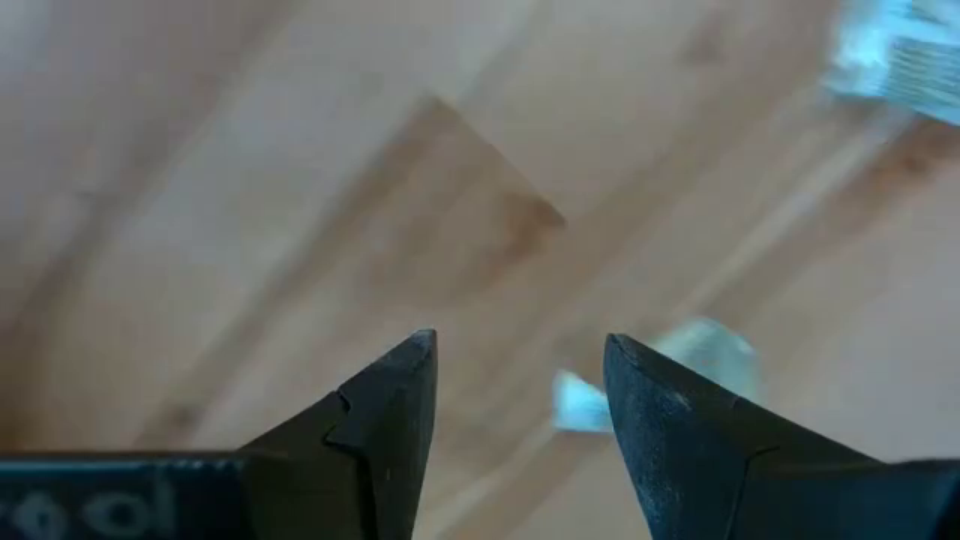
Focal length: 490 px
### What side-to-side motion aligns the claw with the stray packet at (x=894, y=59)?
right: 8.2 centimetres

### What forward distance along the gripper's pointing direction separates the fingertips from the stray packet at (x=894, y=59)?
about 2.2 centimetres

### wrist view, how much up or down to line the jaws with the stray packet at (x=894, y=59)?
up: 6.4 centimetres

